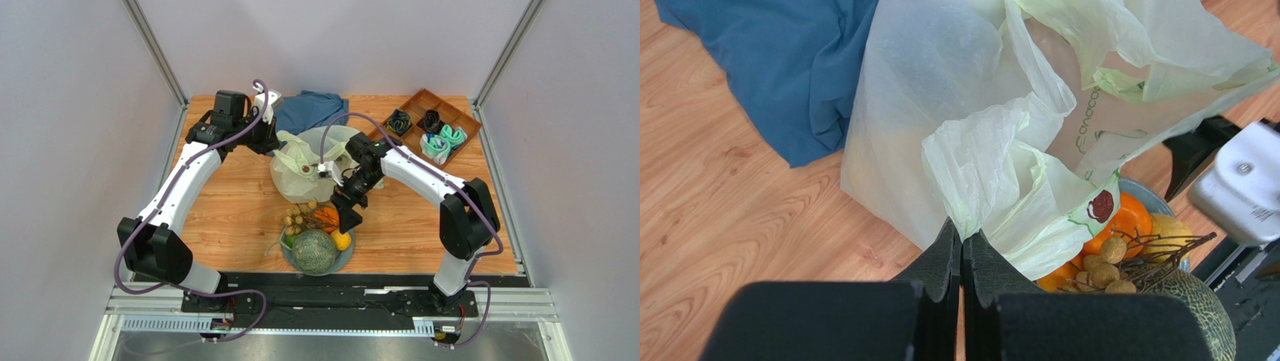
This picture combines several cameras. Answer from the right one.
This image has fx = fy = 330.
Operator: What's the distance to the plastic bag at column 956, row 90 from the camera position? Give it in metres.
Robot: about 0.284 m
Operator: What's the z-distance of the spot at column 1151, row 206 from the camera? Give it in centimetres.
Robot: about 38.9 cm
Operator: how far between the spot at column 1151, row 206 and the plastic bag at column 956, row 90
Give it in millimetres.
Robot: about 278 mm
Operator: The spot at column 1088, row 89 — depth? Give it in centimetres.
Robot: about 36.7 cm
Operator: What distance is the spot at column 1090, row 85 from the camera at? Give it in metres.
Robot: about 0.360 m
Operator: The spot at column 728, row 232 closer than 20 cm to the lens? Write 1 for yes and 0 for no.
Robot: 0
